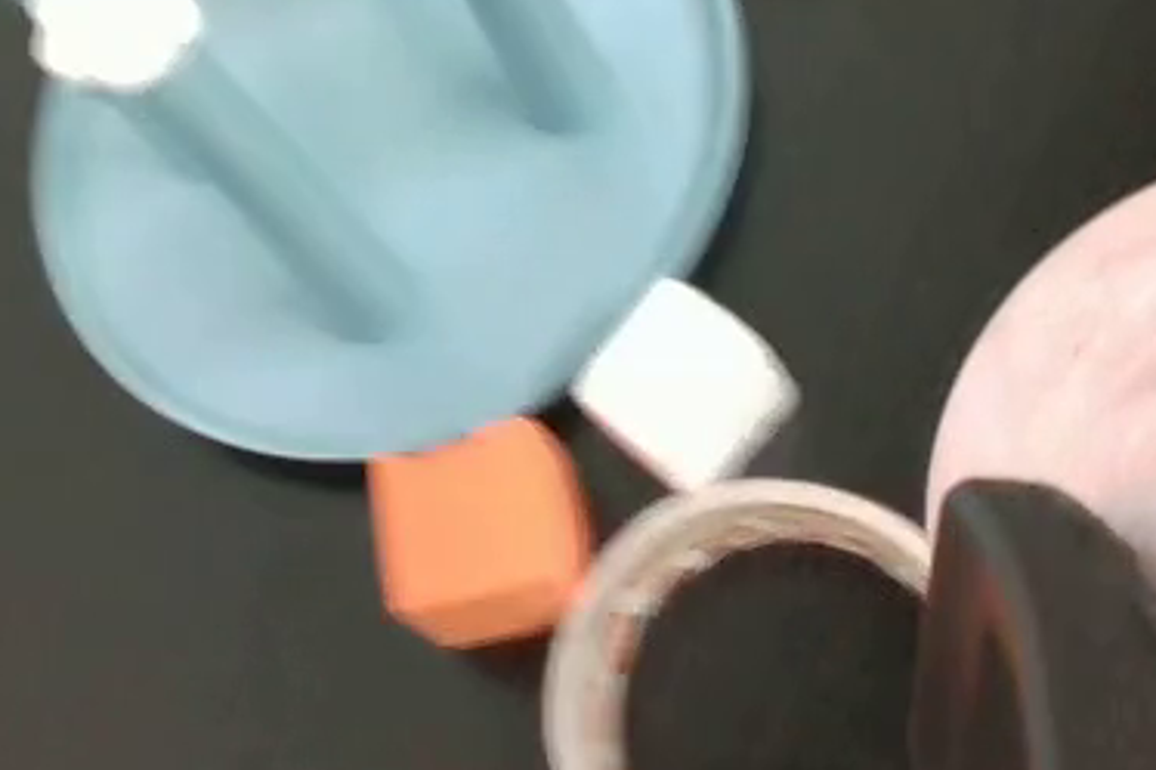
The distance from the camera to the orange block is 15.4 in.
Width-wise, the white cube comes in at 1.5 in.
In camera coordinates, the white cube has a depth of 15.6 in.
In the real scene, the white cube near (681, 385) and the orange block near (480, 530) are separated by 2.1 in, point to point.
